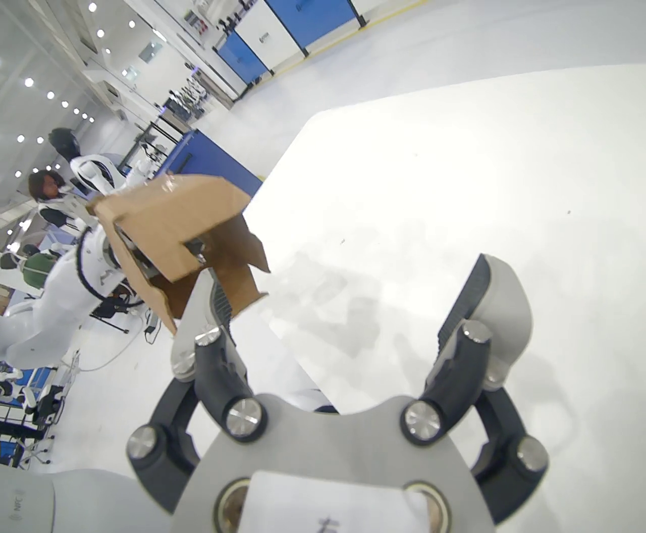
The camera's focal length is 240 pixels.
For this image, is the camera closer to the point at [362, 58] or not, when compared with the point at [172, 235]?
No
What is the depth value of the point at [136, 92] (feet)? Use a full sentence.
The point at [136, 92] lies at roughly 15.9 feet from the camera.
Quick one: the point at [120, 442] or the carton seen at [177, 222], which is farther out from the camera? Use a full sentence.
Between the carton seen at [177, 222] and the point at [120, 442], the one lying at greater depth is the point at [120, 442].
Distance of the point at [298, 74] from the lens (feet)? Use a full sentence.
From the viewpoint of this photo, the point at [298, 74] is 12.2 feet away.
closest to cam between the point at [250, 298] and the point at [481, 157]? Use a full sentence.
Of the two, the point at [250, 298] and the point at [481, 157], the one nearest the camera is the point at [250, 298].
